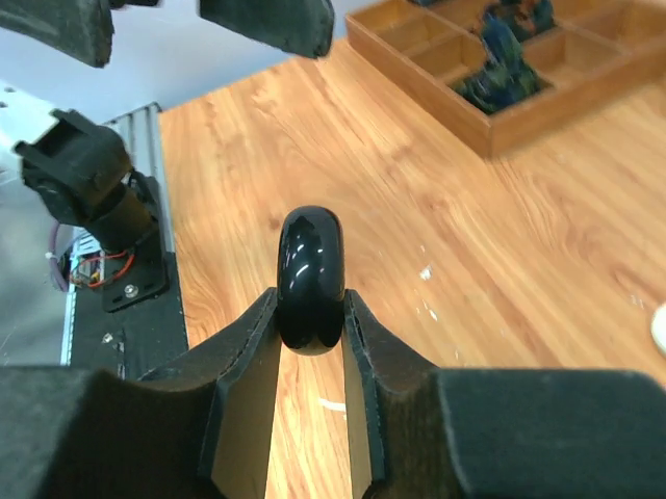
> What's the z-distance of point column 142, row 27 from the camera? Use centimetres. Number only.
59.5
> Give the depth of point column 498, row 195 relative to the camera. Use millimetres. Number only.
398
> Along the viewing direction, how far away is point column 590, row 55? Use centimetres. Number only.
45.1
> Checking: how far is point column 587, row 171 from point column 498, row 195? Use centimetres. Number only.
8.8
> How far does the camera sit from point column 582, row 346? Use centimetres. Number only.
29.5
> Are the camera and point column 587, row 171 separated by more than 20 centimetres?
yes
